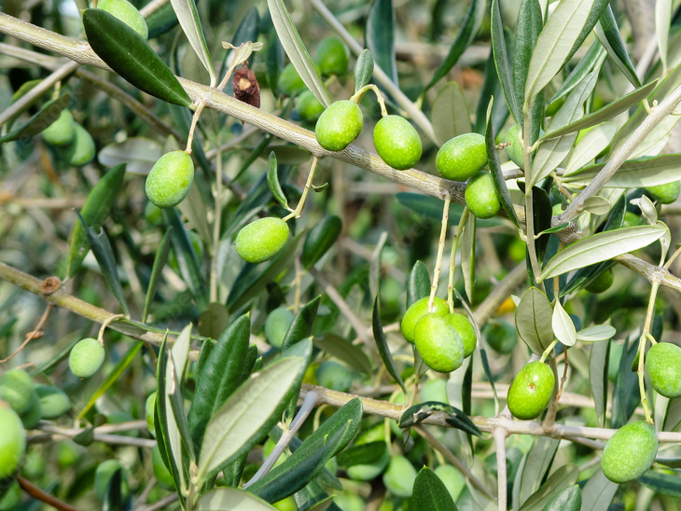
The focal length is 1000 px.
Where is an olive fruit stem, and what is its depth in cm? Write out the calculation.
Location: (642, 350)
Edges: (646, 421), (653, 281)
Apparent size = √((653 - 646)² + (421 - 281)²) = 140 px
Actual size ≈ 4.3 cm
Distance = focal length · actual size / apparent size = 1000 · 4.3 / 140 = 30.7 cm
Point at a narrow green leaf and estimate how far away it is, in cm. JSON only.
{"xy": [184, 1], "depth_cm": 32.0}
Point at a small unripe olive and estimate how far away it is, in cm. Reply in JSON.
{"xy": [0, 441], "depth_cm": 28.8}
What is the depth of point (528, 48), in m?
0.285
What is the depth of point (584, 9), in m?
0.279
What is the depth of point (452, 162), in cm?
29.8
